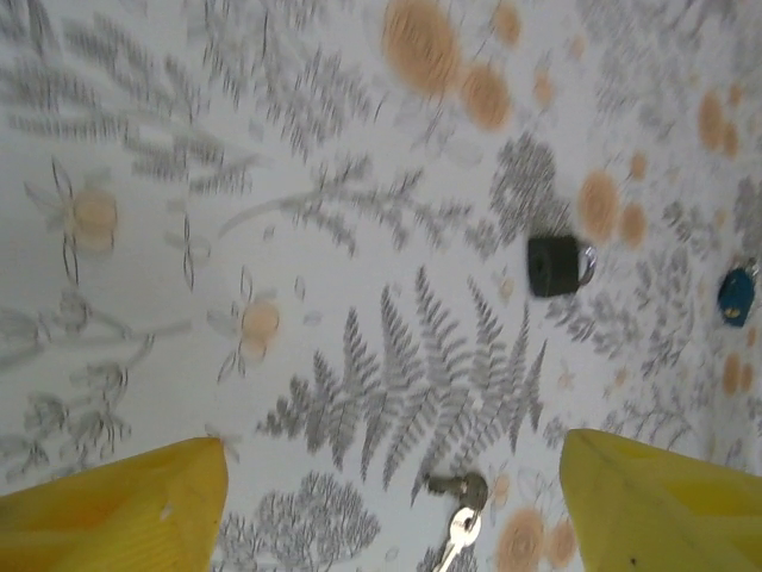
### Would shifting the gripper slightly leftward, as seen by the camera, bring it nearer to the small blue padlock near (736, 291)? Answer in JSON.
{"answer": "no"}

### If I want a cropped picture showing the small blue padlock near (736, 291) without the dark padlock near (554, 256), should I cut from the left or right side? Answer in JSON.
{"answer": "left"}

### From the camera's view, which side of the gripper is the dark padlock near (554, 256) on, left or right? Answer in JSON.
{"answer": "right"}

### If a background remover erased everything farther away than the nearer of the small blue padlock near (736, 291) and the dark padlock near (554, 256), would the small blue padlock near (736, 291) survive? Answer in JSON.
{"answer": "no"}

